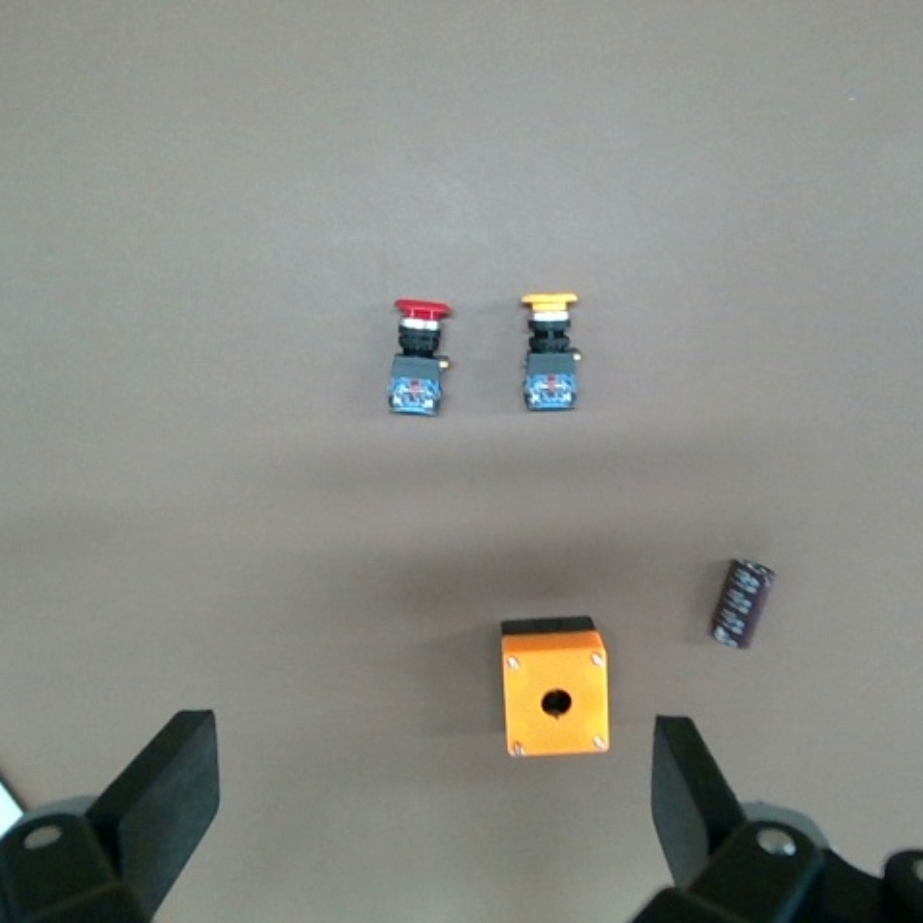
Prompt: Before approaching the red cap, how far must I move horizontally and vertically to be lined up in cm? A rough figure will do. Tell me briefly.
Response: Shift 4 cm to the left and 12 cm up.

